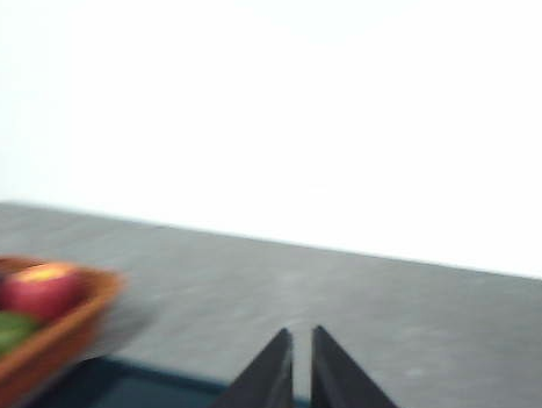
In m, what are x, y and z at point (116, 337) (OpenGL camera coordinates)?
(-0.169, -0.147, -0.583)

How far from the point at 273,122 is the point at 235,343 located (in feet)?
1.151

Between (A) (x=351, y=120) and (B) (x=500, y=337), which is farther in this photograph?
(A) (x=351, y=120)

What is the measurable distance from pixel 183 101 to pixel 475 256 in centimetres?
49.6

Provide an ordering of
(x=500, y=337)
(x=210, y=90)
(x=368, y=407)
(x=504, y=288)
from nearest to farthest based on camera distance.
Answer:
1. (x=368, y=407)
2. (x=500, y=337)
3. (x=504, y=288)
4. (x=210, y=90)

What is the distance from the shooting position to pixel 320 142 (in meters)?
0.768

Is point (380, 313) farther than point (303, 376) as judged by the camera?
Yes

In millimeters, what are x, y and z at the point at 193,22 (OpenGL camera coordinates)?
(-113, 264, -781)

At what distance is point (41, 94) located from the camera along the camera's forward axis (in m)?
0.914

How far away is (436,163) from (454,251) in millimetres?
134

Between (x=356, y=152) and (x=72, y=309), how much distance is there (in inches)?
16.81

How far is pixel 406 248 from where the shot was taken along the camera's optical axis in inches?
30.34

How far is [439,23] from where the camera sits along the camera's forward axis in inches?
26.11

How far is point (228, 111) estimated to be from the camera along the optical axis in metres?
0.805

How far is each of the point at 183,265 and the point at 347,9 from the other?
0.416 metres

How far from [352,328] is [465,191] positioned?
0.268 meters

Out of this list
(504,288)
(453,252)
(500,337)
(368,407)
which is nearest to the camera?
(368,407)

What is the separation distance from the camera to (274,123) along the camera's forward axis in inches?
30.91

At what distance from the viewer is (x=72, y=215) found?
3.107 ft

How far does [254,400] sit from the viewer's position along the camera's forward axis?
0.286ft

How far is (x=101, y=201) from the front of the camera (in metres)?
0.942

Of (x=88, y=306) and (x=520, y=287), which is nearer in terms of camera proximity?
(x=88, y=306)

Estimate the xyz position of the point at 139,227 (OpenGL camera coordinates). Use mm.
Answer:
(-221, -40, -899)
